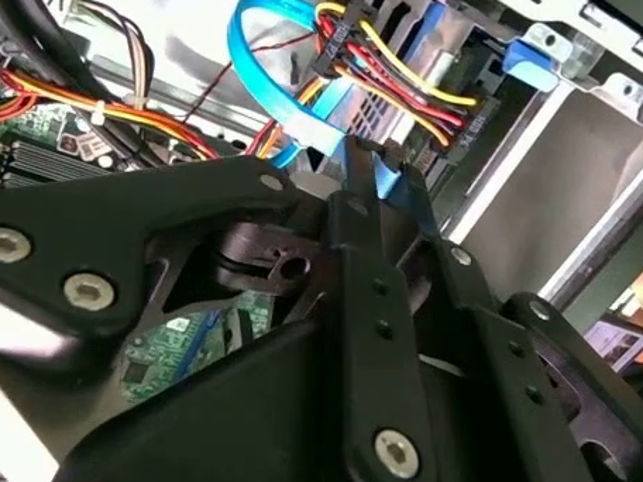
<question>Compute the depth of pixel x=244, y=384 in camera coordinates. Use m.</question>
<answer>Roughly 0.074 meters.</answer>
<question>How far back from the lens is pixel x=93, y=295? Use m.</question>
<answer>Depth: 0.070 meters.</answer>
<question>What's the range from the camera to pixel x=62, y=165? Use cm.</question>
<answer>The camera is 30.7 centimeters from pixel x=62, y=165.</answer>
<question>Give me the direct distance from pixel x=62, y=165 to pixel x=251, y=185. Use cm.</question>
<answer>roughly 24.0 centimeters</answer>
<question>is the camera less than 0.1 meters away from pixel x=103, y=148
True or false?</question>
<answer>False.</answer>
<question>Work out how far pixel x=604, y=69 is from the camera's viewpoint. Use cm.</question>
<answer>17.4 centimeters from the camera.</answer>
